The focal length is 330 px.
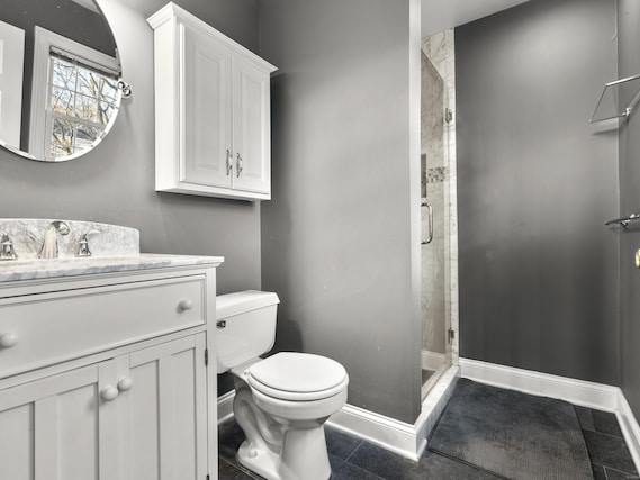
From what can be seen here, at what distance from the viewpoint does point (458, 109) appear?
2527mm

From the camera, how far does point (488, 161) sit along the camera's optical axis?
2.41 metres

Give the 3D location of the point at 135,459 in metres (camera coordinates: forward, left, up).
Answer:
(0.92, 0.53, -0.62)

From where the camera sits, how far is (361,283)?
1754 millimetres

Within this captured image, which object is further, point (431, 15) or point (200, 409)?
point (431, 15)

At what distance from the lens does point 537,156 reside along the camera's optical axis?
7.42 ft

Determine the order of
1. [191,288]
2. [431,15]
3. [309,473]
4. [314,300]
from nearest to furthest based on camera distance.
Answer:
[191,288] → [309,473] → [314,300] → [431,15]

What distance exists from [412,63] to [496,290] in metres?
1.65

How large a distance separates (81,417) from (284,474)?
884 millimetres

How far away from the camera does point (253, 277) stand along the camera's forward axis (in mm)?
2081

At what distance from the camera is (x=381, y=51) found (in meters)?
1.68

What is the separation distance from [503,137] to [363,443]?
2142 millimetres

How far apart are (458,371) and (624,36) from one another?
224 cm

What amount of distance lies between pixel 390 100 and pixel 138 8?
4.08 feet

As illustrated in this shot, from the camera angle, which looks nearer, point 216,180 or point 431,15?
point 216,180

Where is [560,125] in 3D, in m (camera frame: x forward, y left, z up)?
(2.19, -1.54, 0.73)

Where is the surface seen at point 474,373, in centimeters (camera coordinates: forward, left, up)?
(245, -111, -97)

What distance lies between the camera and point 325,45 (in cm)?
187

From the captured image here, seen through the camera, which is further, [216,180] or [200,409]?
[216,180]

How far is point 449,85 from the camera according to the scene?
8.42ft

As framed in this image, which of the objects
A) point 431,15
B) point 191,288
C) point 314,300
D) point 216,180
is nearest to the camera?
point 191,288

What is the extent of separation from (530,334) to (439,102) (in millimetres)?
1757

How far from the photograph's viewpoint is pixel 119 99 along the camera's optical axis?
140cm
